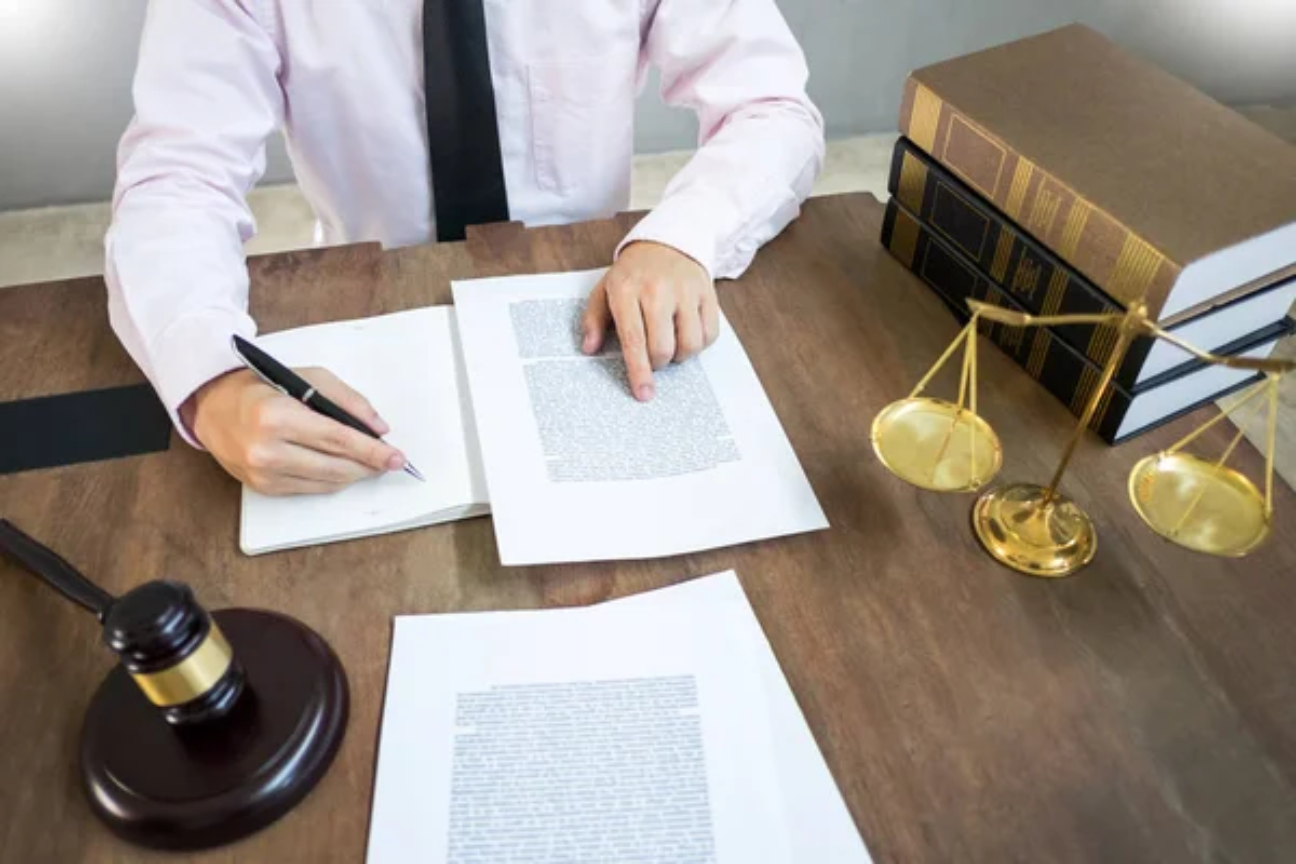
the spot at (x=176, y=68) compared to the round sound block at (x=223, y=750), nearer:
The round sound block at (x=223, y=750).
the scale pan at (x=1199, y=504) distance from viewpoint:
77.3cm.
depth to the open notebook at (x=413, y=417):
87.3cm.
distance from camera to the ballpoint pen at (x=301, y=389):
83.4cm.
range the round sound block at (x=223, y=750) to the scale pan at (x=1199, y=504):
54.3cm.
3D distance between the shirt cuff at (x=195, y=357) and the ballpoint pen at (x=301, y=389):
7.9cm.
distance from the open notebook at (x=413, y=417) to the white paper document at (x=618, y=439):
13.3cm.
